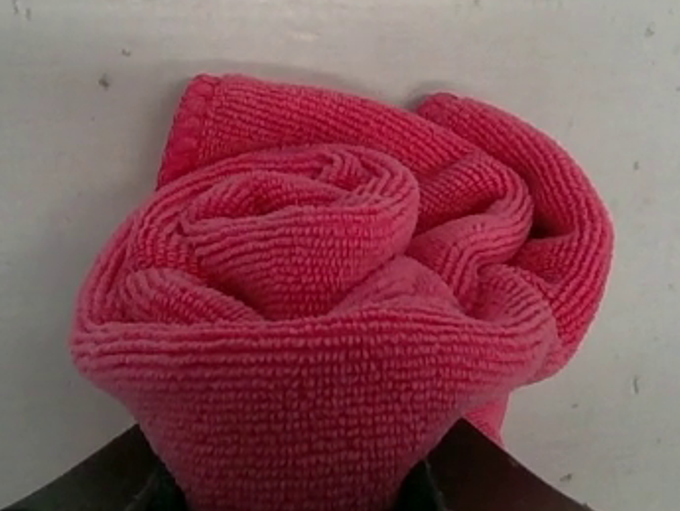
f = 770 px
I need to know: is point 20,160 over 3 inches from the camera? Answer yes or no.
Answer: yes
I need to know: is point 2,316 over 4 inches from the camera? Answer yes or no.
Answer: yes
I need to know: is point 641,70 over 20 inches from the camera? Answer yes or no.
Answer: no
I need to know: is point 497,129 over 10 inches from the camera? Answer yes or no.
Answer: no
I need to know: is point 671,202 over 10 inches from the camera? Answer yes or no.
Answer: no
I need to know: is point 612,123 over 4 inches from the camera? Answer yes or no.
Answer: yes
